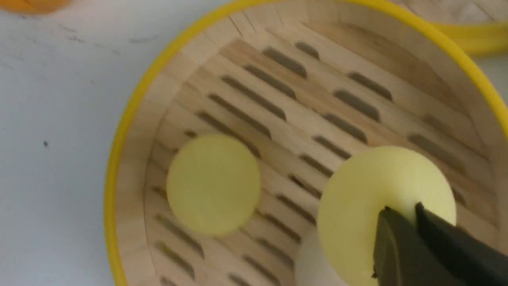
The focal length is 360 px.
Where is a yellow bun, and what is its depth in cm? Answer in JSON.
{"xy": [389, 177], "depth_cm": 11.3}
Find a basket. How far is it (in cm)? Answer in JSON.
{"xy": [325, 78], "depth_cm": 23.7}
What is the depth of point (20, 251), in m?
0.33
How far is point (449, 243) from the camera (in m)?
0.09
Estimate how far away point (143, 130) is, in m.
0.24
